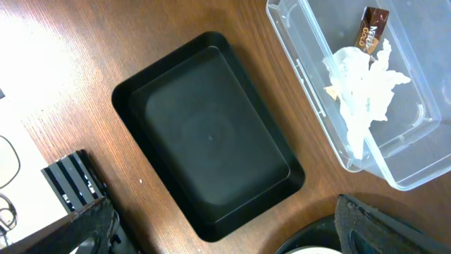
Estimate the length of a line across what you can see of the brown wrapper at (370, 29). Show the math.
Physical size ≈ 3.5 cm
Endpoints: (359, 26), (382, 33)
Size in the image = √((382 − 359)² + (33 − 26)²) = 24 px
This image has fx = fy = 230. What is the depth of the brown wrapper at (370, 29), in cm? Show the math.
Depth = focal length × physical size ÷ size in the image = 230 × 3.5 ÷ 24 = 33.5 cm
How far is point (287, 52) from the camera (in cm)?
36.8
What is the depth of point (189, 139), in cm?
36.5
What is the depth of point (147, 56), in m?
0.353
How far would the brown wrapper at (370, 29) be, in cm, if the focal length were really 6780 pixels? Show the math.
Depth = focal length × physical size ÷ size in the image = 6780 × 3.5 ÷ 24 = 988.8 cm
